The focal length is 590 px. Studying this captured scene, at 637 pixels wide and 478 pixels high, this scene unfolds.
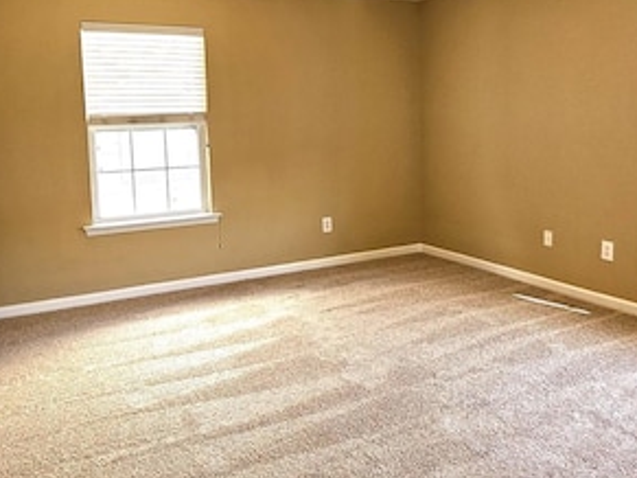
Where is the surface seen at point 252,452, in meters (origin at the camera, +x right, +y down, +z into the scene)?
(-0.26, 0.82, 2.44)

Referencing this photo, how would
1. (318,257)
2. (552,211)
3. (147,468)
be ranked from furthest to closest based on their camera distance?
(318,257) → (552,211) → (147,468)

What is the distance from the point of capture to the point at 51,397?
9.65ft

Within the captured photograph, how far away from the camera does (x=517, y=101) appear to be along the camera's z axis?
4382mm

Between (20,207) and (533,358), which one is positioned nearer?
(533,358)

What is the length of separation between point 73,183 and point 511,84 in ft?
10.8

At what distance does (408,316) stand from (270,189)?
1.63 meters

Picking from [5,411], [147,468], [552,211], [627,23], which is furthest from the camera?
[552,211]

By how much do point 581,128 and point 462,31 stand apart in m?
1.40

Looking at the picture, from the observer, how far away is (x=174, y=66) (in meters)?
4.27

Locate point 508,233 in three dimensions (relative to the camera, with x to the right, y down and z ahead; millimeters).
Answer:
(1500, -70, 4671)

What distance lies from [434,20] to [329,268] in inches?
92.8

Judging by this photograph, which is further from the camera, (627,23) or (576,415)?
(627,23)

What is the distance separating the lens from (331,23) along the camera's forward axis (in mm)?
4860

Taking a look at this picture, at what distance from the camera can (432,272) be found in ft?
16.1

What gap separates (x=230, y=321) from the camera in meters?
3.92

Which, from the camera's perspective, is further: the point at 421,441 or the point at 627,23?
the point at 627,23

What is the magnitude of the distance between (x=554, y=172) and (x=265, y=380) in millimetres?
2557

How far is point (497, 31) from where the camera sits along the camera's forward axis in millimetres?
4437

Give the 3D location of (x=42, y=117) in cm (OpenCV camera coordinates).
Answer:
(-186, -84, 395)

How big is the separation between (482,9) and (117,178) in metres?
3.10

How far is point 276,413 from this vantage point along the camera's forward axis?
2.75 m

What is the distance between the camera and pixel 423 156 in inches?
216
